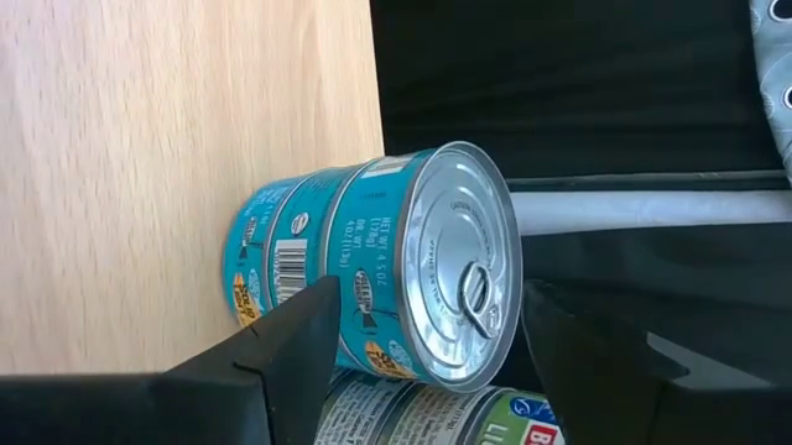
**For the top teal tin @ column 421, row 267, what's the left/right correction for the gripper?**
0.4 centimetres left

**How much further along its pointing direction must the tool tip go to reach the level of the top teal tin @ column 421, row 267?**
around 0.9 centimetres

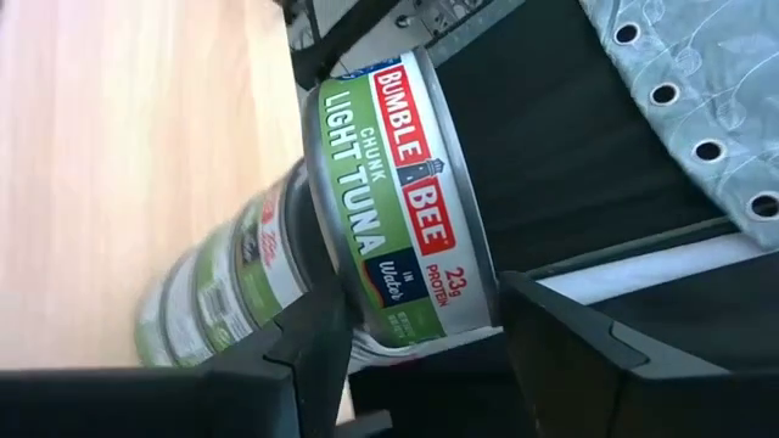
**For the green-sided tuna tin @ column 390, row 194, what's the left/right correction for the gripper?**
1.1 centimetres left

